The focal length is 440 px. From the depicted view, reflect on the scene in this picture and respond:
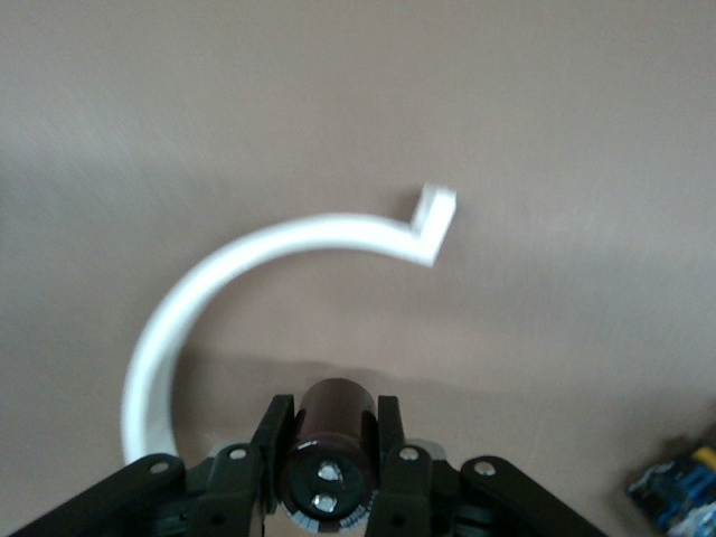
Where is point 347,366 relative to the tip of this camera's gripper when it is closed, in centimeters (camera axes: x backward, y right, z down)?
(-1.6, 0.4, -2.4)

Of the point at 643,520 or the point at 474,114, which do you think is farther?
the point at 643,520

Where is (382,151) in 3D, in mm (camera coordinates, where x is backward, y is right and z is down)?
(-170, 8, -48)

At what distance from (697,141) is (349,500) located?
192mm

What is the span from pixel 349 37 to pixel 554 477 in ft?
0.671

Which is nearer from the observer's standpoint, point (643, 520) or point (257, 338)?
point (257, 338)

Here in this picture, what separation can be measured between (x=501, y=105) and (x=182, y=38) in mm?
124

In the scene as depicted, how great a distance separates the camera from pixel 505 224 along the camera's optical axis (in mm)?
176

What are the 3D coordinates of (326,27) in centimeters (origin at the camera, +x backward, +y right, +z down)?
(-16.3, -1.3, -9.3)

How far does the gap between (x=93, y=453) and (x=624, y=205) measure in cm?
24.4

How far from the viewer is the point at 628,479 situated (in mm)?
194

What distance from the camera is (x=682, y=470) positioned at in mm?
184

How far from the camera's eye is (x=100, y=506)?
0.095 metres

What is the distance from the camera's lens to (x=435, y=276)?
0.177 m

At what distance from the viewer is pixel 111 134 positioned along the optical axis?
16.4 centimetres

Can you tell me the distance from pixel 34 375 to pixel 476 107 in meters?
0.207

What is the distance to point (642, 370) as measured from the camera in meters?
0.188

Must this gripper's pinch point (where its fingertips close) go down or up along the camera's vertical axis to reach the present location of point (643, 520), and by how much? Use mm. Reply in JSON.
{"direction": "down", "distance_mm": 52}

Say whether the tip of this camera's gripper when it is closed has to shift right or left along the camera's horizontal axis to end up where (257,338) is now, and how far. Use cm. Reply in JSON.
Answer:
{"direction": "left", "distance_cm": 3.2}

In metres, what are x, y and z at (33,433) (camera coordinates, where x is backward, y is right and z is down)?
(-0.177, -0.135, 0.066)

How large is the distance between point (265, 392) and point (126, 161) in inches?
4.17

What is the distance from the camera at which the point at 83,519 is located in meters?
0.091

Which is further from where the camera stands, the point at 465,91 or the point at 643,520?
the point at 643,520

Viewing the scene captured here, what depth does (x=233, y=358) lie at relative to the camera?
0.177 metres

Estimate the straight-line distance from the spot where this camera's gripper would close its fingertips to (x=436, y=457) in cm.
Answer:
4.1
